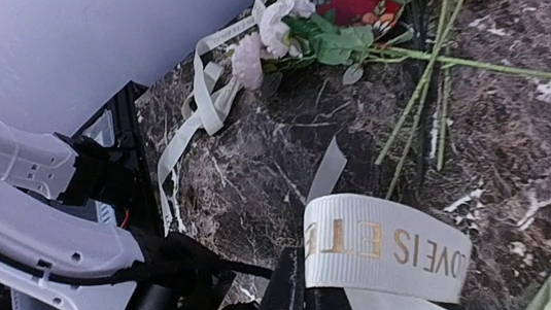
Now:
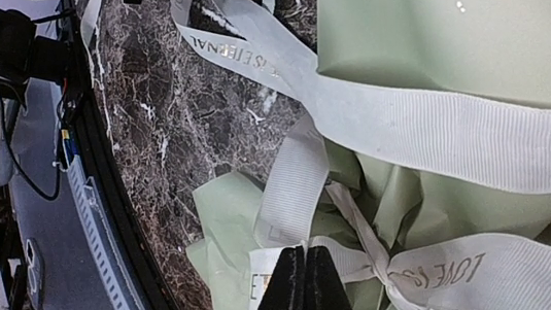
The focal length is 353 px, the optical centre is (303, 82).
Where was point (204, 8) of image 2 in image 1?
hidden
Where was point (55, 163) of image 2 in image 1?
hidden
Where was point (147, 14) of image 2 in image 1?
[255, 203]
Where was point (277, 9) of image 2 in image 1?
hidden
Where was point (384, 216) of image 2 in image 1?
out of view
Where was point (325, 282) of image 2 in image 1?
on the gripper
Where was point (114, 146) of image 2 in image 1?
hidden
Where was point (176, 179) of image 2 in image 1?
out of view
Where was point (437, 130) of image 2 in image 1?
out of view
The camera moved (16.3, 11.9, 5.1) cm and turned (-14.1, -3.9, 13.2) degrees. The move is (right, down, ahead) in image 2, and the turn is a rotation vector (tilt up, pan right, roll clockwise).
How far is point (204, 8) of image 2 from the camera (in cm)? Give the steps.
In image 1: hidden, so can't triangulate
Depth by eye ≈ 29.8 cm
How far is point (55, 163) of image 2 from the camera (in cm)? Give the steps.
In image 1: hidden, so can't triangulate
Depth by eye ≈ 42.8 cm
